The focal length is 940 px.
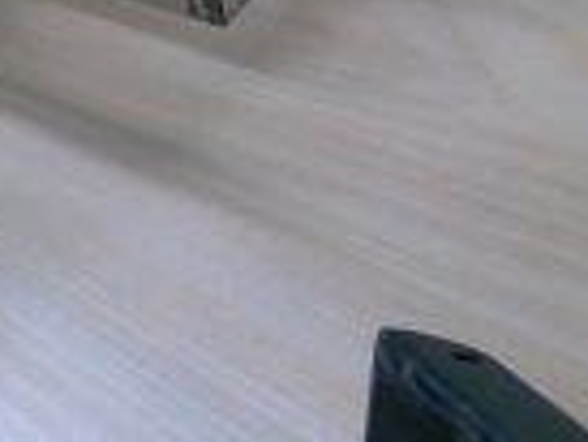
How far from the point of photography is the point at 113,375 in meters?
0.168

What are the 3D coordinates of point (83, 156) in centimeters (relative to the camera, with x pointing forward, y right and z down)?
(20.6, -4.6, -1.5)

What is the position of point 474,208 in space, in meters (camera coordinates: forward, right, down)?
(0.186, 0.031, -0.002)

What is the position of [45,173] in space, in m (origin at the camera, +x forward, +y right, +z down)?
(0.204, -0.055, -0.011)

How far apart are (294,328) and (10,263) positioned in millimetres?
61

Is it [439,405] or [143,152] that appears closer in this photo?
[439,405]

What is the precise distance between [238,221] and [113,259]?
0.026 m

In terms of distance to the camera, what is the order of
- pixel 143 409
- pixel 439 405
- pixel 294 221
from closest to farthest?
pixel 439 405 → pixel 143 409 → pixel 294 221

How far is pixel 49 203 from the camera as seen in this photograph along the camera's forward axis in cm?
19.7

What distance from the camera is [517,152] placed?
0.194m

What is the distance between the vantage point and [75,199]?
7.79 inches

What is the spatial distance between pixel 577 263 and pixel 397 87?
5.5cm

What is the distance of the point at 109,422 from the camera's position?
0.531ft

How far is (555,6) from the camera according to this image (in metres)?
0.219

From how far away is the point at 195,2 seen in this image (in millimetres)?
172

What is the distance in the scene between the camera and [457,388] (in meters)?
0.089

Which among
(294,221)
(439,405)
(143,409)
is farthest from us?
(294,221)

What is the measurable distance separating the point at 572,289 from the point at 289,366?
0.159 ft

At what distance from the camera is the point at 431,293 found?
0.174 metres

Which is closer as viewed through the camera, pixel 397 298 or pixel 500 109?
pixel 397 298

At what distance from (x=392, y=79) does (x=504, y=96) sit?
2.2cm

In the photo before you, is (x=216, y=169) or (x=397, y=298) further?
(x=216, y=169)

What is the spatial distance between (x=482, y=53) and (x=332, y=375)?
8.2 centimetres
